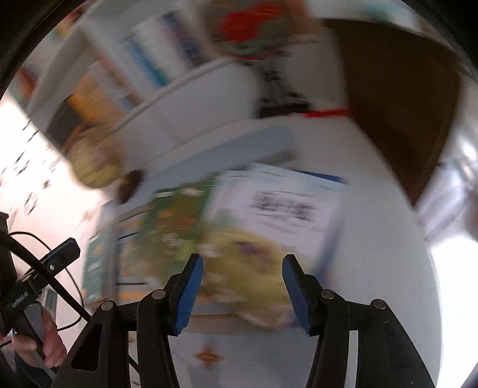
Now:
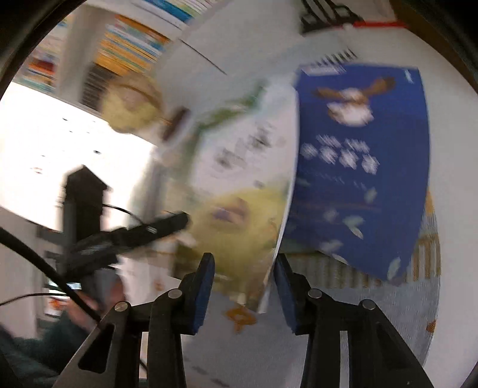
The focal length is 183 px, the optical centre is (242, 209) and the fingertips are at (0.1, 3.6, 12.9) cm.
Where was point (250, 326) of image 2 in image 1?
[219, 363]
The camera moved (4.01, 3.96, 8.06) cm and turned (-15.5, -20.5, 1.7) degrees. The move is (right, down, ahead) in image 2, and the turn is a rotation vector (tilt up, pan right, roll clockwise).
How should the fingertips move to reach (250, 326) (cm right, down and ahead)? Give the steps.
Match in image 1: (219, 363)
Lens distortion: too large to triangulate
Depth by eye ≈ 15.5 cm
Right of the camera ≈ 0.8 cm
Down from the camera ≈ 11.6 cm
From the fingertips = (right, down, depth) - fingertips = (0.8, 11.6, 15.5) - (0.1, 3.6, 12.9) = (0.7, 8.0, 2.6) cm
Between the fingers? no
